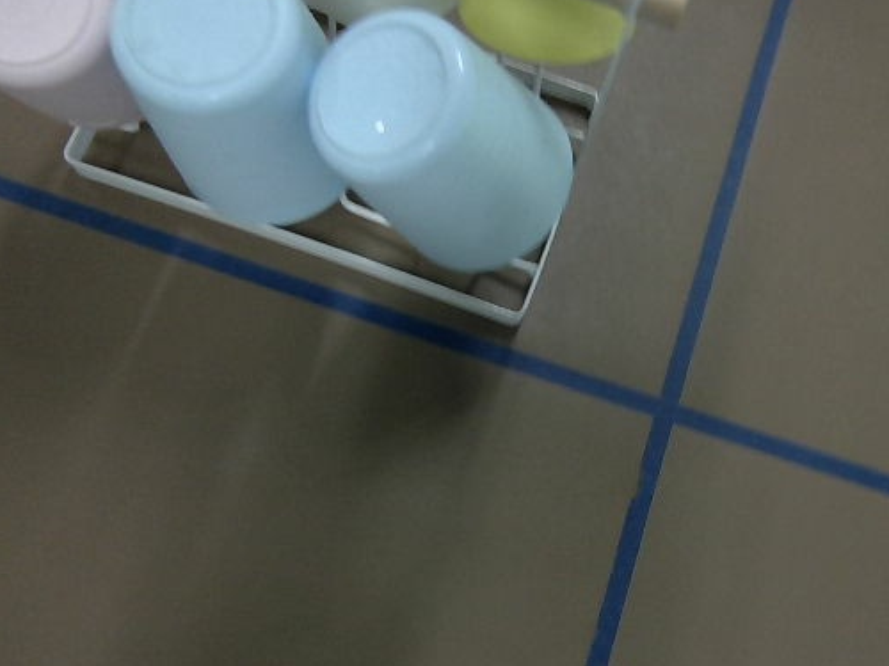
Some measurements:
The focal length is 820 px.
**Question:** Which way should the gripper drift, left or right, to bump into the pale blue cup located at column 216, row 39?
**Answer:** left

**Question:** Poking the pale blue cup located at column 216, row 39 so it drifts away from the pale IKEA cup located at column 457, row 155: right or left side, as the camera sees it?
**Answer:** right

**Question:** Sliding a ruler held flat across the picture from its bottom edge upward, which of the pale IKEA cup located at column 457, row 155 or the pale blue cup located at column 216, row 39 does the ruler reach first?
**Answer:** the pale IKEA cup

